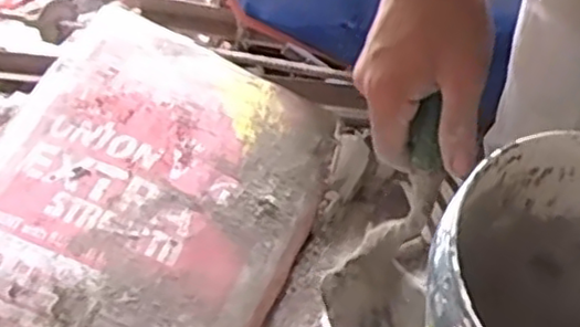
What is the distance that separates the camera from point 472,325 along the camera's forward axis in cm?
51.4

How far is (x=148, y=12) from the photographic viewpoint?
4.633 ft

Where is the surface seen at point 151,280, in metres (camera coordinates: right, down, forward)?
(-0.153, 0.134, 0.862)

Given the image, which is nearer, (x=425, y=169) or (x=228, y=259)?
(x=425, y=169)

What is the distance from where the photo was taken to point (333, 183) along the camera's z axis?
1000 mm

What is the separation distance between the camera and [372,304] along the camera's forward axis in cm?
47.3

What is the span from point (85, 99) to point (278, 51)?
47.2 centimetres

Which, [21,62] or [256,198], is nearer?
[256,198]

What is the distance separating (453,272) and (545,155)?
192mm

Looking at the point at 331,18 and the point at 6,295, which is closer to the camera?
the point at 6,295

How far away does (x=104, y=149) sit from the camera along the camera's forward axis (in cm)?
95.9

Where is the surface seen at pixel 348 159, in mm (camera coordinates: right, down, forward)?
(82, -5, 1012)

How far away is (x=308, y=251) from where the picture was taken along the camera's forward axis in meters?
0.974

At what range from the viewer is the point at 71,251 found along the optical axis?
88.2 centimetres

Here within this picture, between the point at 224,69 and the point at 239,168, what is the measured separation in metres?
0.178

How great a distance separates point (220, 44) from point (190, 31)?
0.187 ft

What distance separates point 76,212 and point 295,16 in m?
0.399

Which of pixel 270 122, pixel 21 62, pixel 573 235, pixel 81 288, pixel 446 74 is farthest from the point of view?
pixel 21 62

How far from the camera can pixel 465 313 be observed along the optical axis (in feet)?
1.708

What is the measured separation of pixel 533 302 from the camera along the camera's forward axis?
0.796 m

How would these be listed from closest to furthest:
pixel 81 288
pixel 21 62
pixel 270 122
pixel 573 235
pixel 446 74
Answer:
pixel 446 74, pixel 573 235, pixel 81 288, pixel 270 122, pixel 21 62

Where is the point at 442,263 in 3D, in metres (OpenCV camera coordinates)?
(0.120, 0.079, 0.561)

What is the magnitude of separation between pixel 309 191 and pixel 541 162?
370mm
